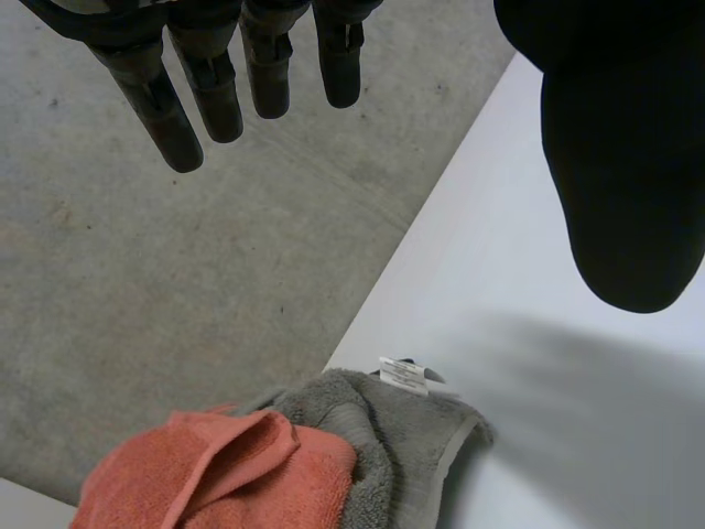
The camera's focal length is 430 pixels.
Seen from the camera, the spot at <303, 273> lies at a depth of 25 inches.
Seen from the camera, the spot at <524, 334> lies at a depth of 12 inches.
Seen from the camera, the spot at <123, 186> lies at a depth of 22 inches.
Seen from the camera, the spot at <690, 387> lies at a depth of 8 inches.
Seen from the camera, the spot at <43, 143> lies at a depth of 21 inches.
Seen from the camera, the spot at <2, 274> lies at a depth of 21 inches.
